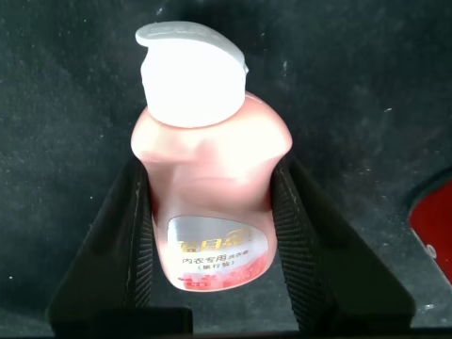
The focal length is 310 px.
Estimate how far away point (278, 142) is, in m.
0.098
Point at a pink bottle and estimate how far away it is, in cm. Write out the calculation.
Position in the image: (212, 141)
Endpoints: (135, 154), (278, 160)
Size in pixels = √((278 - 135)² + (160 - 154)²) = 143 px
Actual size ≈ 4.7 cm
Distance = focal length × actual size / size in pixels = 310 × 4.7 / 143 = 10.2 cm
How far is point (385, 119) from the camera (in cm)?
11.3
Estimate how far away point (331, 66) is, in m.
0.098
